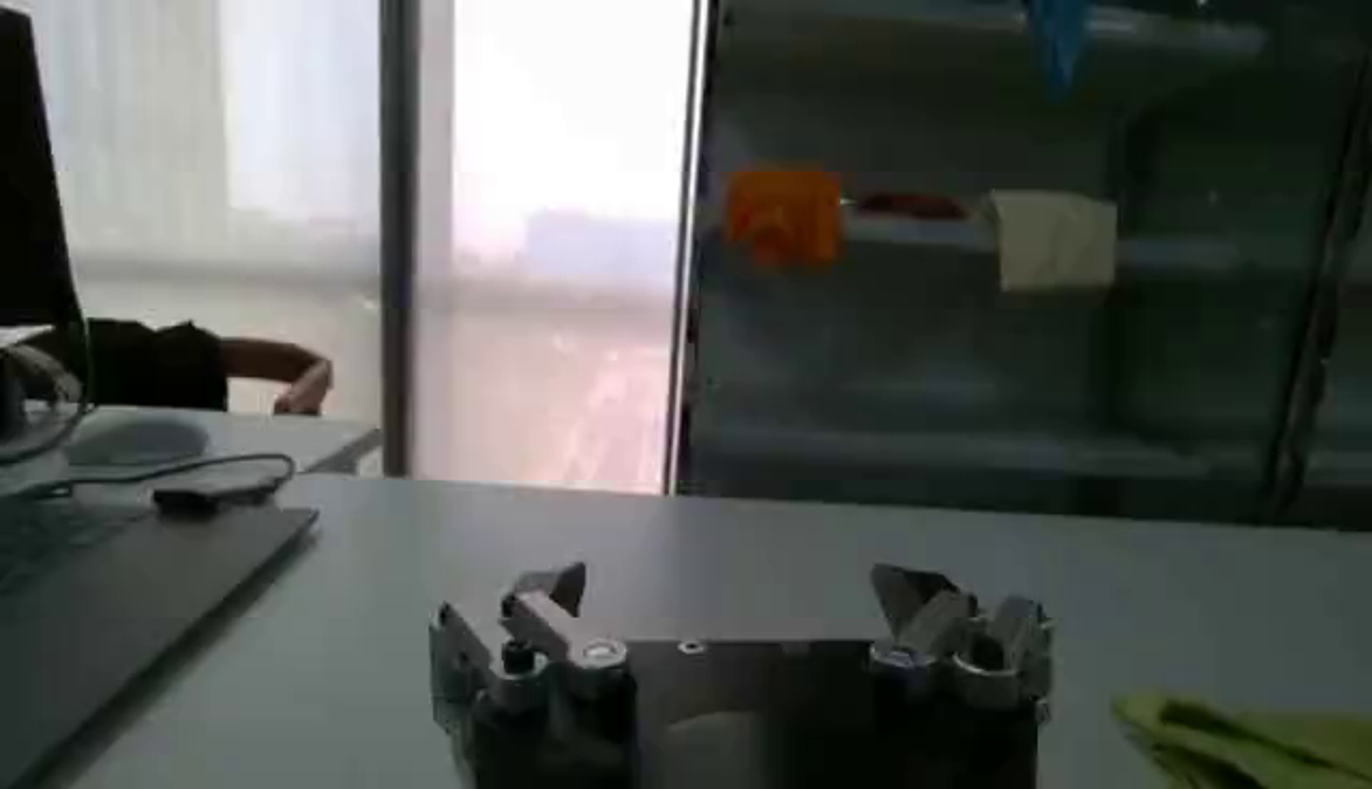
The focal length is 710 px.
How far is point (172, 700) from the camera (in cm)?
30.5
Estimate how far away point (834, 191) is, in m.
1.125
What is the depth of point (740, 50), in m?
1.377
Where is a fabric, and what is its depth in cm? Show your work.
Pixel: (1055, 226)
Edges: (1000, 241), (1115, 241)
Span in pixels = 1115 - 1000 = 115 px
Real span: about 19.5 cm
Distance from the camera = focal length * real span / span in pixels = 710 * 19.5 / 115 = 120.4 cm
